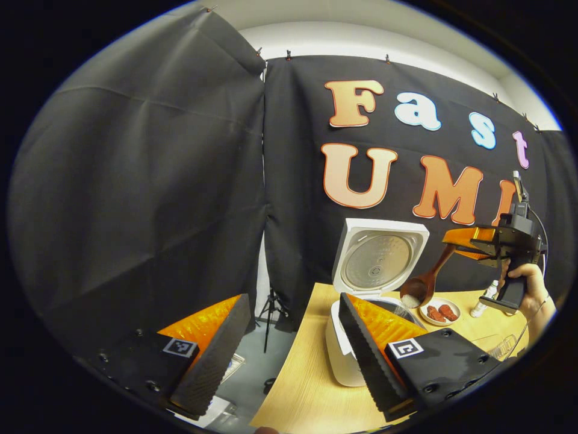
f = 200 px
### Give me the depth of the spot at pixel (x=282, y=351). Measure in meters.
Around 0.996 m.

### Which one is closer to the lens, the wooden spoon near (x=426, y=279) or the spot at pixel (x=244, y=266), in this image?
The wooden spoon near (x=426, y=279) is nearer.

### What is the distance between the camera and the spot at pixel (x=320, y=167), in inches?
The spot at pixel (x=320, y=167) sits about 33.4 in away.

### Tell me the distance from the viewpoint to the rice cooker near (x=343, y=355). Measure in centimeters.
The rice cooker near (x=343, y=355) sits about 28.6 cm away.

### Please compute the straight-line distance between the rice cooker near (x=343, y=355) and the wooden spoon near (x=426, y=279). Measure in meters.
About 0.242 m, straight-line.

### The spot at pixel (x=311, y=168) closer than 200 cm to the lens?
yes

